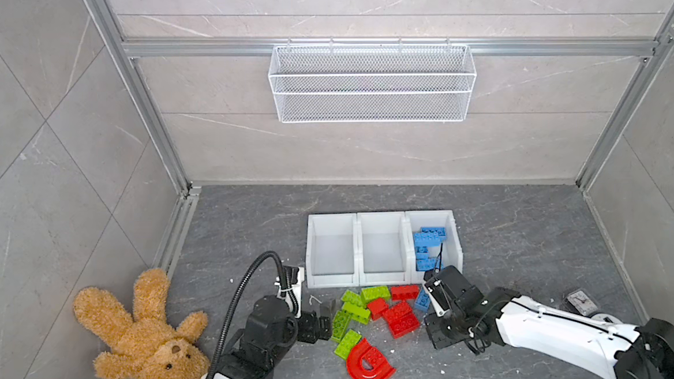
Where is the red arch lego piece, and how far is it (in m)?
(367, 365), 0.886 m
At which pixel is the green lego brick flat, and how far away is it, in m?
(348, 297), 0.989 m
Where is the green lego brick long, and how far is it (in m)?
(360, 313), 0.943 m
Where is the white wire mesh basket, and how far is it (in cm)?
(370, 95), 100.7 cm
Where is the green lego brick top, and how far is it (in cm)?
(368, 294), 96.5 cm
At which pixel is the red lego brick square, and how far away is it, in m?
(377, 307), 0.952 m
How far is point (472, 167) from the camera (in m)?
1.22
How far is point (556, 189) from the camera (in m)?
1.23
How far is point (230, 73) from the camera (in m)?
0.99
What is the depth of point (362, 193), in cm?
120.7
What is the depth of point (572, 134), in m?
1.15
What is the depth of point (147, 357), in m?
0.82
